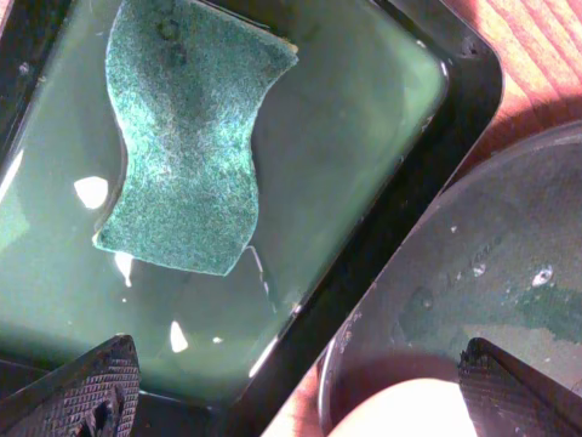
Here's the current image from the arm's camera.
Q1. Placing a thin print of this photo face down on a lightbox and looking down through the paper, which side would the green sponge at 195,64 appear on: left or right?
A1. right

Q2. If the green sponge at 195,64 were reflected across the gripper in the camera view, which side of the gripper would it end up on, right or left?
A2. right

